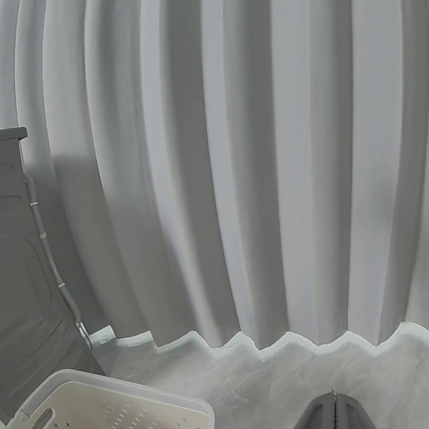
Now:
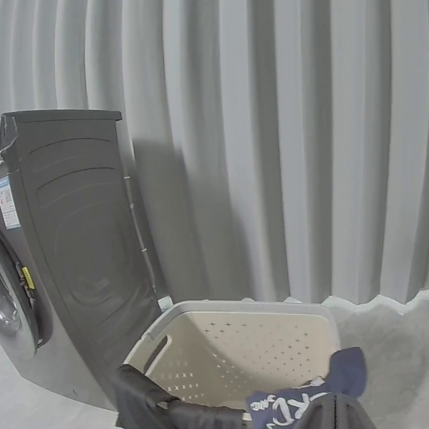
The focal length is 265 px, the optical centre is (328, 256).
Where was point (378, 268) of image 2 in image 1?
[343, 302]
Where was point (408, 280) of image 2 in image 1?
[380, 316]
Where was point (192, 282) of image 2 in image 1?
[131, 313]
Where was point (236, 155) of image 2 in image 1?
[158, 166]
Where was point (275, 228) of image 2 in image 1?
[210, 255]
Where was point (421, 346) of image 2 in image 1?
[391, 406]
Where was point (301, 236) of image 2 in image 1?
[240, 266]
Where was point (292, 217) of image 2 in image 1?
[229, 241]
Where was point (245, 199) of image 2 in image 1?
[171, 221]
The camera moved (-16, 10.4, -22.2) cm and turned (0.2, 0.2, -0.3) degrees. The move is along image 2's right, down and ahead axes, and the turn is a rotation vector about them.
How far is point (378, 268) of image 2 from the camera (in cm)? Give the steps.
In image 1: (343, 302)
Lens distortion: small
With the camera's turn undone = (343, 302) rotated by (-0.2, -0.2, 0.3) degrees = (342, 303)
Disparity in x = 342 - 378 = -36 px
Pixels from centre = 342 - 328 = 14 px
Depth = (focal length * move right - pixels from centre * move ahead) / disparity = (265 * (-16) - 14 * (-22.2)) / (-36) = (-4240 - (-310.8)) / (-36) = -3929.2 / (-36) = 109.1 cm
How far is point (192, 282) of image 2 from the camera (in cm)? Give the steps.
In image 1: (131, 313)
Lens distortion: too large to triangulate
Depth by eye ≈ 106.8 cm
